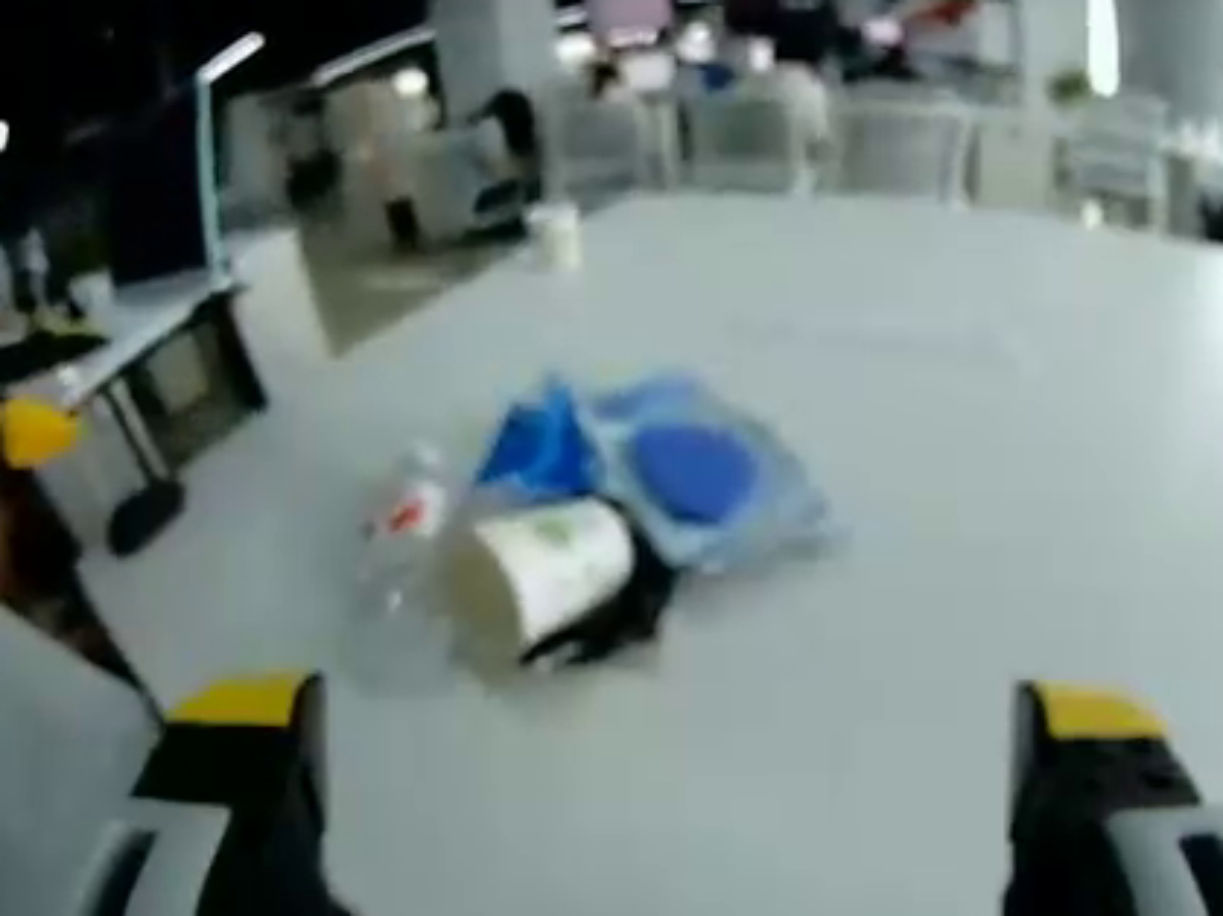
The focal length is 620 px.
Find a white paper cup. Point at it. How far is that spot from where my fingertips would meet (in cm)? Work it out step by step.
Where the fingertips would meet: at (709, 664), depth ~ 12.8 cm
White paper cup: at (523, 573), depth ~ 27.0 cm
Forward = object depth - fingertip depth = 27.0 - 12.8 = 14.2 cm
Right of the fingertips ~ -7.2 cm
Down from the fingertips ~ 1.8 cm
Distance = sqrt(forward**2 + right**2 + down**2) = sqrt(14.2**2 + (-7.2)**2 + 1.8**2) = 16.0 cm
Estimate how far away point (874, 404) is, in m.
0.473
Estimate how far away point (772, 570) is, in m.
0.340
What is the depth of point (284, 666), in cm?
30.2
